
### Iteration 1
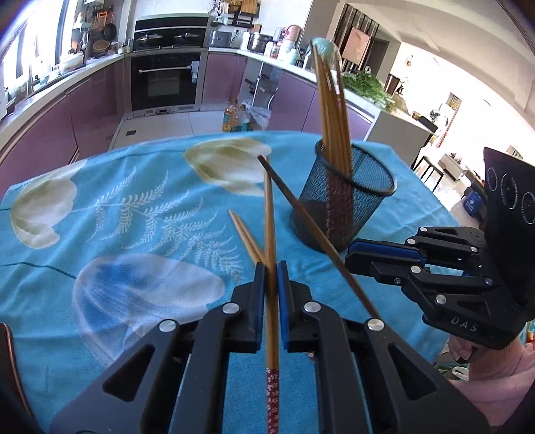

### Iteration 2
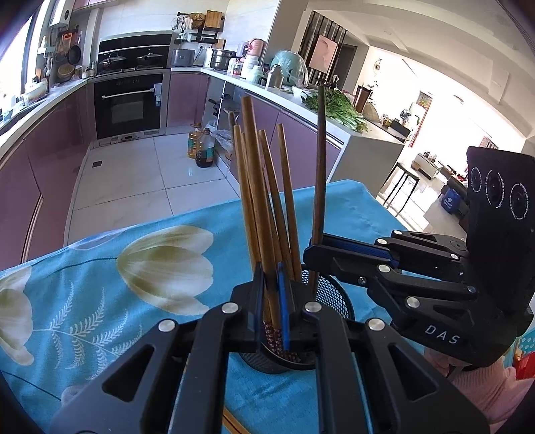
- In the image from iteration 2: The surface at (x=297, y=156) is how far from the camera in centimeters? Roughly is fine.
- Around 89 cm.

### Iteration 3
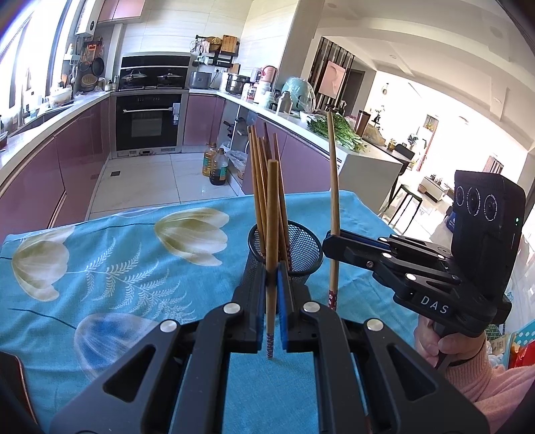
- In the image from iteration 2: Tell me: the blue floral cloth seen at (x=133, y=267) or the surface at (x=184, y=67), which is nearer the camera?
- The blue floral cloth seen at (x=133, y=267).
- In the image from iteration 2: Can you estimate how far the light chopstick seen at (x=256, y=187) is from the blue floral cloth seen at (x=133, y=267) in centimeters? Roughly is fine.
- Around 19 cm.
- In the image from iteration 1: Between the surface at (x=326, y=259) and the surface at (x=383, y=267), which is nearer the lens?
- The surface at (x=383, y=267).
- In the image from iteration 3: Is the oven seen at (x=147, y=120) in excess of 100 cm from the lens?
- Yes.
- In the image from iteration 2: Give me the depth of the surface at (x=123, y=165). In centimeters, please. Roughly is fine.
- Around 146 cm.
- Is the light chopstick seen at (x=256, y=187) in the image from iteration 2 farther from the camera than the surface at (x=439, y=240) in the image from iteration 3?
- No.
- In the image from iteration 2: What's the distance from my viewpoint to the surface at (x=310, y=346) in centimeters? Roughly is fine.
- Around 7 cm.
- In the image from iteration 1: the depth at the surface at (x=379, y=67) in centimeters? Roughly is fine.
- Around 302 cm.
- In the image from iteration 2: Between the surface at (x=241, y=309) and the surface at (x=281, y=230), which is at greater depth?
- The surface at (x=281, y=230).
